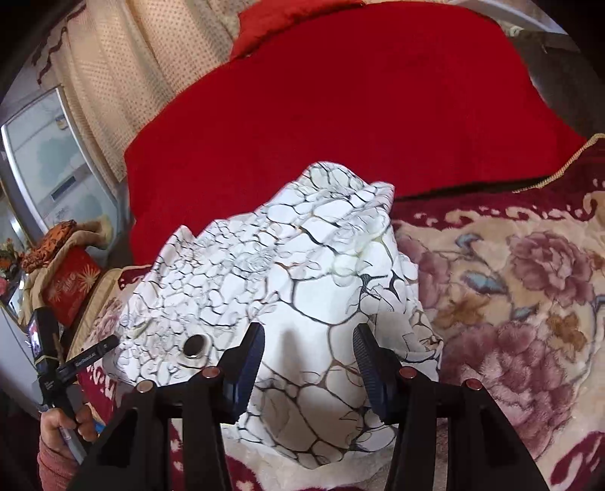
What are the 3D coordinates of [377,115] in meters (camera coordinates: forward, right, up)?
(0.364, 0.138, 0.288)

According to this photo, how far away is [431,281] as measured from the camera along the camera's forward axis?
21.0 cm

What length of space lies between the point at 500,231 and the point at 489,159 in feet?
0.636

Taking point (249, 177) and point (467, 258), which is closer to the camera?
point (467, 258)

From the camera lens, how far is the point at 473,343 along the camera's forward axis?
0.476 feet

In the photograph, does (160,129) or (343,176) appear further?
(160,129)

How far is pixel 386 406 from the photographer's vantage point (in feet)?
0.211

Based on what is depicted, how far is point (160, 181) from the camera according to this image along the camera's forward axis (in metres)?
0.623

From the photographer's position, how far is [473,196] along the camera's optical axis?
0.284 m

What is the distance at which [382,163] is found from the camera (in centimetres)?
38.4

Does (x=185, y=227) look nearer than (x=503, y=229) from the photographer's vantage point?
No

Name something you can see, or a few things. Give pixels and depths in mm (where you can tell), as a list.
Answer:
- flowery blanket (529, 302)
- red pillow (340, 113): 391 mm
- white crackle-print cloth (303, 287)

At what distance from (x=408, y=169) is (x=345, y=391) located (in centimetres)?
38.4

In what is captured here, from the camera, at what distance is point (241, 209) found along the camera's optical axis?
20.24 inches

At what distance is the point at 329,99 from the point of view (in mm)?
390

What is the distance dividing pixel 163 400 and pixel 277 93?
1.877 ft

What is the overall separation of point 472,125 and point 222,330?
510 mm

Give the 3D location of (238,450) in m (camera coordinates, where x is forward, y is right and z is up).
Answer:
(0.139, -0.055, -0.152)
